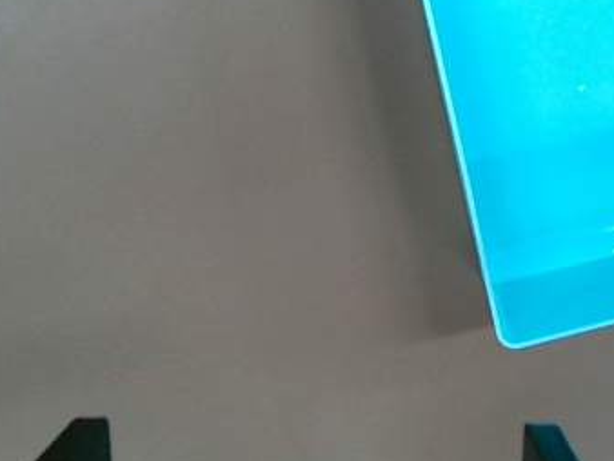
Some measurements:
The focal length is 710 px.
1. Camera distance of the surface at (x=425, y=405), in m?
I'd say 0.648 metres.
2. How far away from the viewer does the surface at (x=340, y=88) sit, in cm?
Roughly 57.0 centimetres from the viewpoint.
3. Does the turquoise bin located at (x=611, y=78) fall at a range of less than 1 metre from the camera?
yep
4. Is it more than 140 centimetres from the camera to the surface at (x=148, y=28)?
nope
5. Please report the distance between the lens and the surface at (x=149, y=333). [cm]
Estimated at 64.1 centimetres.
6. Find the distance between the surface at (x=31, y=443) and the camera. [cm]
Looks like 67.9 centimetres.
